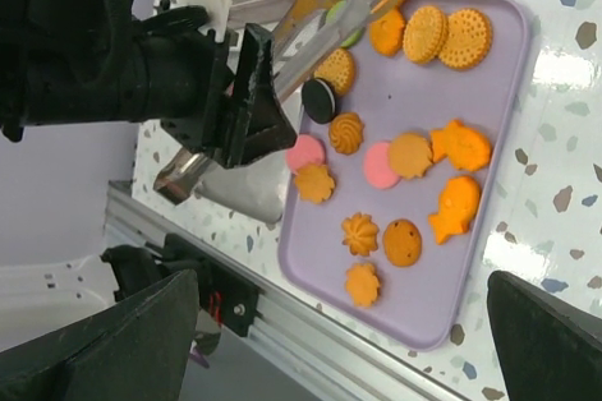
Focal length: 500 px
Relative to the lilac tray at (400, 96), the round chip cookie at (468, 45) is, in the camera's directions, 49 millimetres to the right, 27 millimetres up and 56 millimetres back.
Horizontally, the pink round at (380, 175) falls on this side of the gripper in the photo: right
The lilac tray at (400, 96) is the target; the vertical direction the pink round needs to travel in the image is up.
